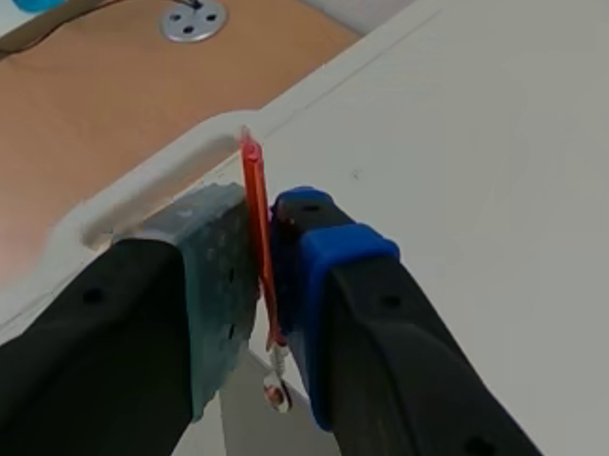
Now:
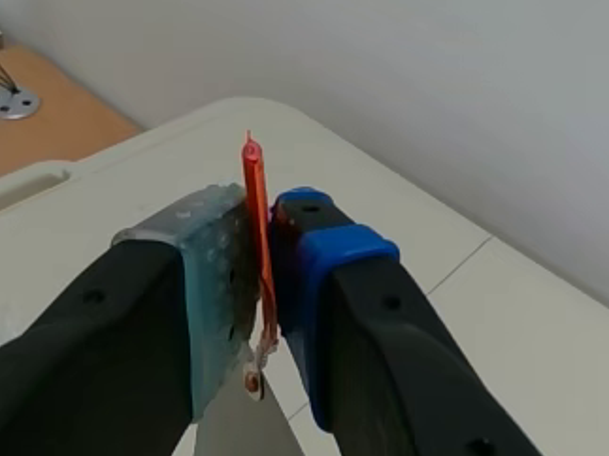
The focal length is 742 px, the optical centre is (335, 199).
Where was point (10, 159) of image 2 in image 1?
[201, 91]
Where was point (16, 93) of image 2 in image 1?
[198, 8]
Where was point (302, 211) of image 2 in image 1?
on the gripper
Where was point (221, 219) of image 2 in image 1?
on the gripper
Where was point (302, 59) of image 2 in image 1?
out of view
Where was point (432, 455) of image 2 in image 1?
on the gripper
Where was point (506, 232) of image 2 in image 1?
out of view
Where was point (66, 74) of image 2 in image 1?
out of view
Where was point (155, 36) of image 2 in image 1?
out of view
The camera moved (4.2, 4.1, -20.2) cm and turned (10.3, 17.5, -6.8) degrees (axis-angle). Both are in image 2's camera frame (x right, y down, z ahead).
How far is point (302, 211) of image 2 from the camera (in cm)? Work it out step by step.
In image 1: it moves with the camera, so can't triangulate
Depth by eye ≈ 11.7 cm
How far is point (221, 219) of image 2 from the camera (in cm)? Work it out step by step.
In image 1: it moves with the camera, so can't triangulate
Depth by eye ≈ 11.5 cm
